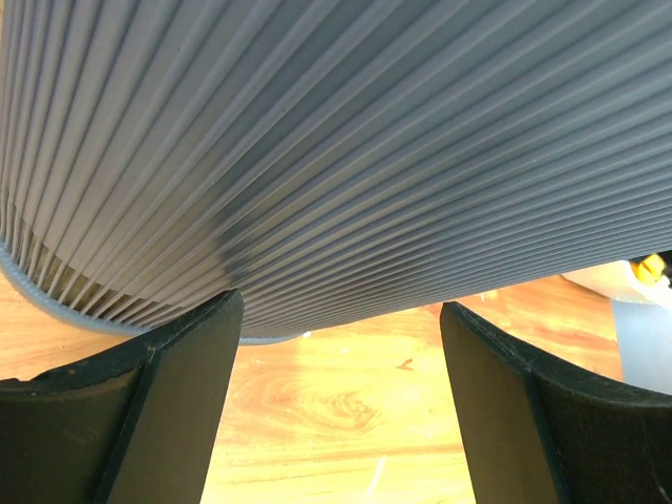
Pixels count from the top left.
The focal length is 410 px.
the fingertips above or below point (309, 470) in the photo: above
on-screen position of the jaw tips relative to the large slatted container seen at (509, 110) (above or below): below
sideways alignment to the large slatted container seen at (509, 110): 3.4 centimeters to the right
